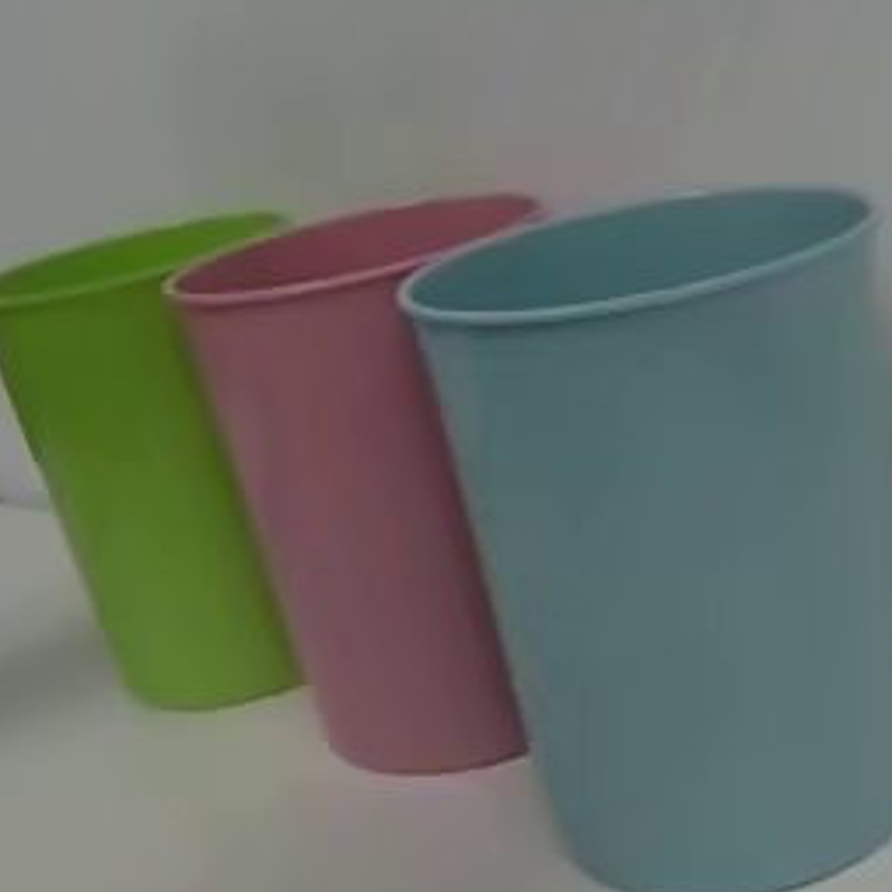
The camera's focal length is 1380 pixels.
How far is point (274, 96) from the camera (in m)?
0.712
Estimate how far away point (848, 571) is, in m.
0.451
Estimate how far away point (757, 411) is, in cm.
41.1
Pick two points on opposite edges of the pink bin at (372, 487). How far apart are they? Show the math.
True size ~ 25.6 cm
Edges: (340, 752), (357, 213)
Apparent size = sqrt((357 - 340)**2 + (752 - 213)**2) = 539 px
